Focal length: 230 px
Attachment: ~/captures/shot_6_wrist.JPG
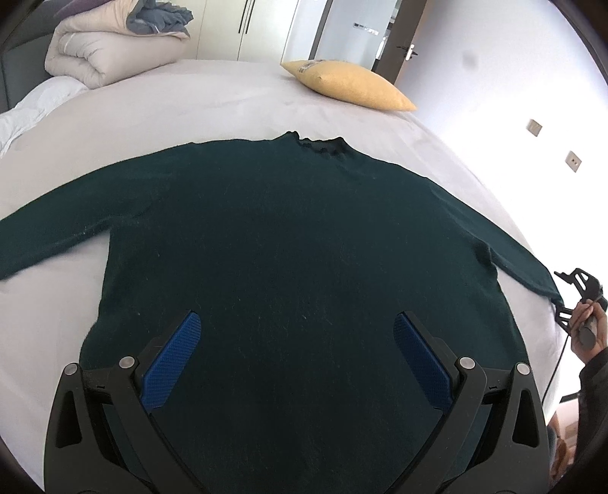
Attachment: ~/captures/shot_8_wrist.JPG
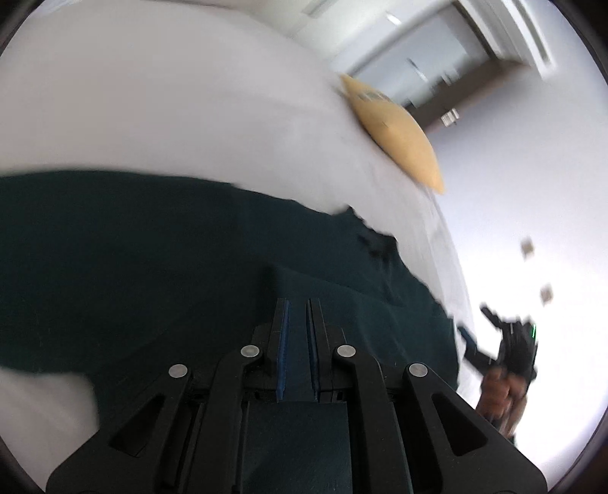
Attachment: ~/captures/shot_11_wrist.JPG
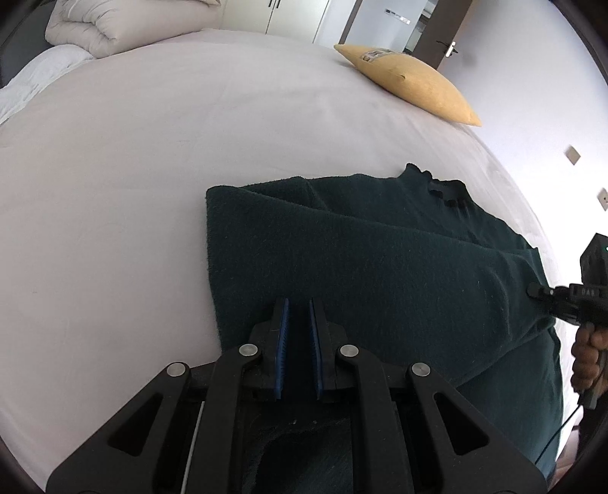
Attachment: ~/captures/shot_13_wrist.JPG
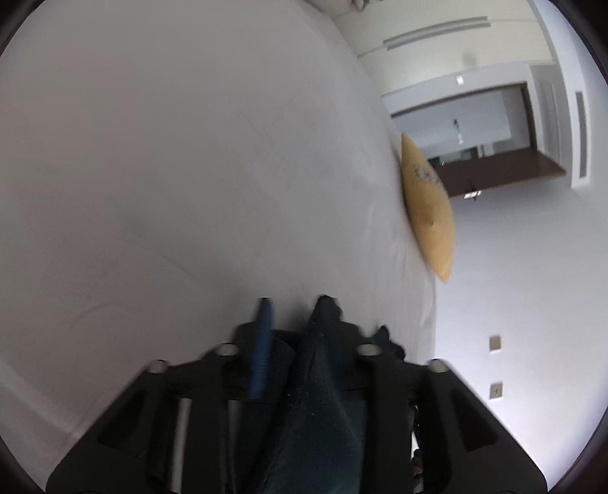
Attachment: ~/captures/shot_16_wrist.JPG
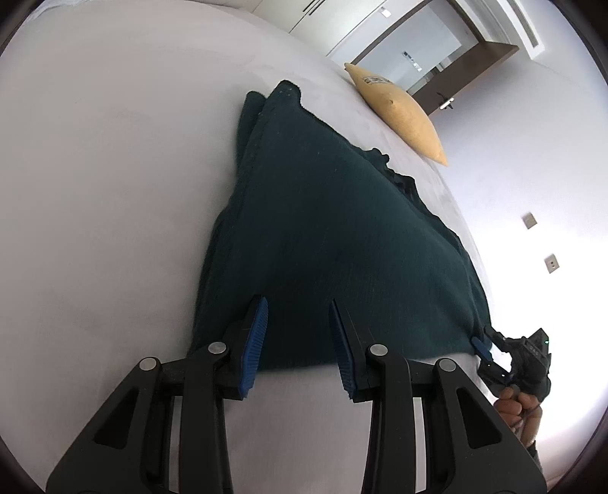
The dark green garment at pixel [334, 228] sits 17.7 cm from the camera.
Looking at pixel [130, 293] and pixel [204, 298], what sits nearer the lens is pixel [130, 293].
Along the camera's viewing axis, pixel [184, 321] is 9.7 cm out.
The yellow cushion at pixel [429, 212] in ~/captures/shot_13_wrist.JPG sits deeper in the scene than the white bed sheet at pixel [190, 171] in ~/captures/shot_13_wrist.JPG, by 40.7 cm.
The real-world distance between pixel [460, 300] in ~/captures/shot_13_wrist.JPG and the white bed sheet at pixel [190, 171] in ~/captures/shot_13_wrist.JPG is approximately 221.5 cm.
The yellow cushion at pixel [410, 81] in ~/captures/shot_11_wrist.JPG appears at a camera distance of 46.4 cm.
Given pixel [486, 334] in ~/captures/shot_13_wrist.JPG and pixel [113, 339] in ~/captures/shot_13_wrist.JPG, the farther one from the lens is pixel [486, 334] in ~/captures/shot_13_wrist.JPG.
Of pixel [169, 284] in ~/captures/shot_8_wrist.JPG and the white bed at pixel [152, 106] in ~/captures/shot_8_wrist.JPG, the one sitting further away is the white bed at pixel [152, 106] in ~/captures/shot_8_wrist.JPG.
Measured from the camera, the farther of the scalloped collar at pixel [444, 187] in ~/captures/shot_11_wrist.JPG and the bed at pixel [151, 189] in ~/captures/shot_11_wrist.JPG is the scalloped collar.
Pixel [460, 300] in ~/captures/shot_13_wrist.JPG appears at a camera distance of 167.0 cm.
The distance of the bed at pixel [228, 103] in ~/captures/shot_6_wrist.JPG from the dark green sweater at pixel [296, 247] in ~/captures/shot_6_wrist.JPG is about 46.6 cm.
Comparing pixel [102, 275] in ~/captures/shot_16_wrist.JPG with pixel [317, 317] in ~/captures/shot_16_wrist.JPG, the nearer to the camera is pixel [102, 275] in ~/captures/shot_16_wrist.JPG.
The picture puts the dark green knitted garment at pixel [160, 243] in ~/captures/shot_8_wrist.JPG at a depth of 14.0 cm.
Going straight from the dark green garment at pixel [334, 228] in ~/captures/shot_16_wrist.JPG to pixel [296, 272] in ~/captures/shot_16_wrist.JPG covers 5.2 cm.
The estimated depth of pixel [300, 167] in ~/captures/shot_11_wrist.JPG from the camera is 20.9 cm.
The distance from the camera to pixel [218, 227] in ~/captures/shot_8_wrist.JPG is 17.7 cm.
